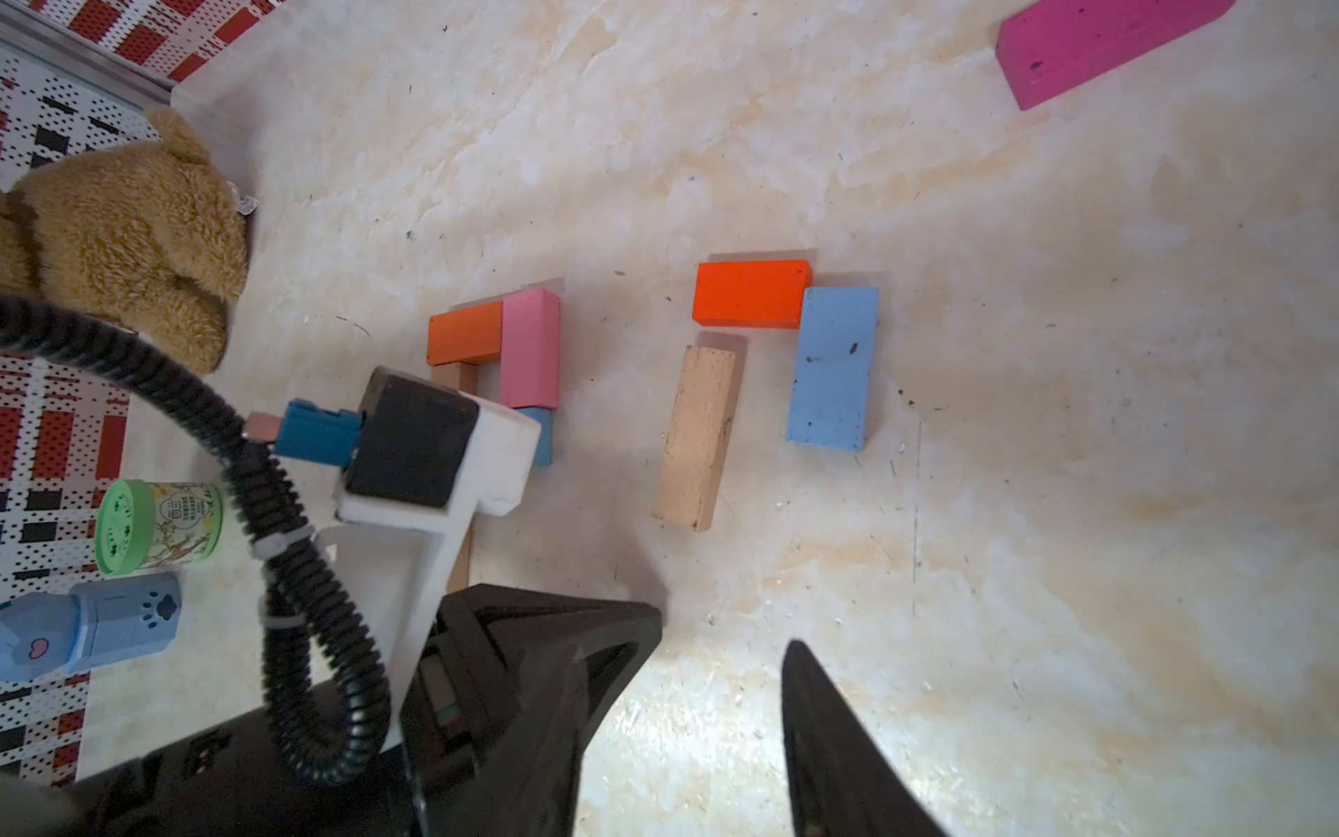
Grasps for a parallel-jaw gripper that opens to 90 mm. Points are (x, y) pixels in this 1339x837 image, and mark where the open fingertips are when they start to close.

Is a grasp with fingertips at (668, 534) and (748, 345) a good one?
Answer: Yes

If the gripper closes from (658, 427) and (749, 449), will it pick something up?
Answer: Yes

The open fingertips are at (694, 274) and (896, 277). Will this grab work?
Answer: Yes

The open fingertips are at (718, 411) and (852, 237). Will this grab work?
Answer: No

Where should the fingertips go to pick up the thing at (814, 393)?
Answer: [[784, 459], [815, 255]]

